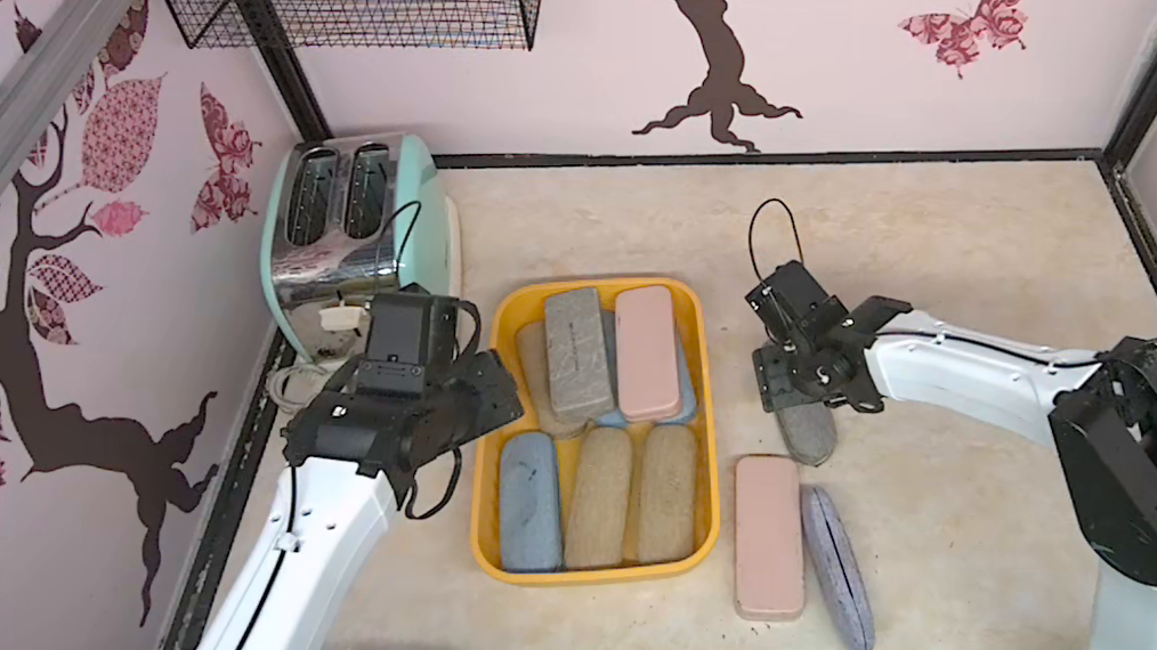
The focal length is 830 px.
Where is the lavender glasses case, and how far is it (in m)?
(832, 551), 0.812 m
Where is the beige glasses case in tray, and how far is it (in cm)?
(664, 496), 86.8 cm
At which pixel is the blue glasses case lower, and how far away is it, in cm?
(612, 419), 92.0 cm
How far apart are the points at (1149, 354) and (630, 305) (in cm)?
59.2
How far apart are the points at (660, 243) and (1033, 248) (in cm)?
51.4
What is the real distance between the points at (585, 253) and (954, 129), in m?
0.58
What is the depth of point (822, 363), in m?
0.69
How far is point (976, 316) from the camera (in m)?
1.06
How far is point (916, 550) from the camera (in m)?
0.88
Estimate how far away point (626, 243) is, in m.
1.14
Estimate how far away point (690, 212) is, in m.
1.18
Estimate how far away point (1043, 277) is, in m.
1.11
